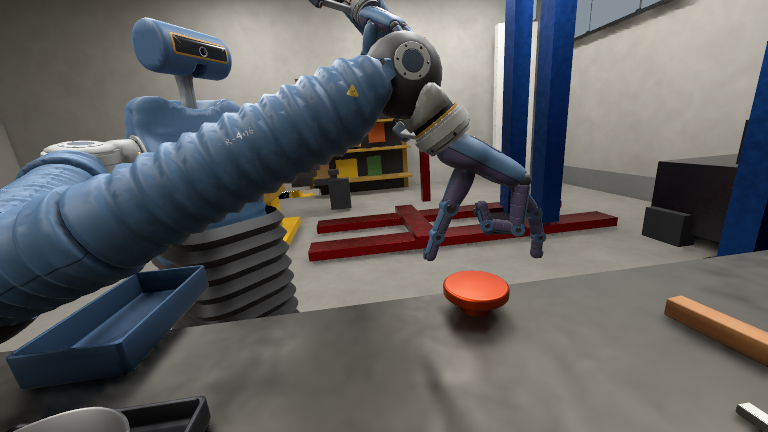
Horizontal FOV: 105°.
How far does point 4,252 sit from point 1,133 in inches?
358.43

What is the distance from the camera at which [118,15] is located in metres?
5.583

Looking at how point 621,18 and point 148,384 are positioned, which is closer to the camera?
point 148,384

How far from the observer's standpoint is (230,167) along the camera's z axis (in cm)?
26.0

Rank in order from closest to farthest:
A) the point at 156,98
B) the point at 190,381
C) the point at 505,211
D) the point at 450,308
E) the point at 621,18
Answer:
the point at 190,381
the point at 450,308
the point at 156,98
the point at 505,211
the point at 621,18

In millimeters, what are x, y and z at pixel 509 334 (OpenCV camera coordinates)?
(156, 147, 372)

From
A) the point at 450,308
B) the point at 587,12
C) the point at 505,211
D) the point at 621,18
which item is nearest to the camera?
the point at 450,308

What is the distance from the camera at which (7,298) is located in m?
0.245

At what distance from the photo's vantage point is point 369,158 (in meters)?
6.450

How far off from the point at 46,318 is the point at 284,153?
3420 millimetres

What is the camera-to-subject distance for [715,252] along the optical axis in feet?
8.532

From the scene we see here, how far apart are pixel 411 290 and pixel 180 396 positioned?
212.5cm

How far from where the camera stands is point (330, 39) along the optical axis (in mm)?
6116

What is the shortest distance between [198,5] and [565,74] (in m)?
6.537

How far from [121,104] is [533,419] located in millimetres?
8171

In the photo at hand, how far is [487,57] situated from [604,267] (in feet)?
18.649

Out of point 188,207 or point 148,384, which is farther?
point 148,384

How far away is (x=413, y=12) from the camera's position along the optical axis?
243.27 inches

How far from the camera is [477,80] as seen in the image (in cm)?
668.0

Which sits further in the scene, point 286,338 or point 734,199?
point 734,199

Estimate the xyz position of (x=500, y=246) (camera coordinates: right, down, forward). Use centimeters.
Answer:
(120.1, 31.4, 308.3)

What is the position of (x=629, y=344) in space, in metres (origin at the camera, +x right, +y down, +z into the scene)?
(0.280, 0.146, 0.341)

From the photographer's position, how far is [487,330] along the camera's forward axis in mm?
382
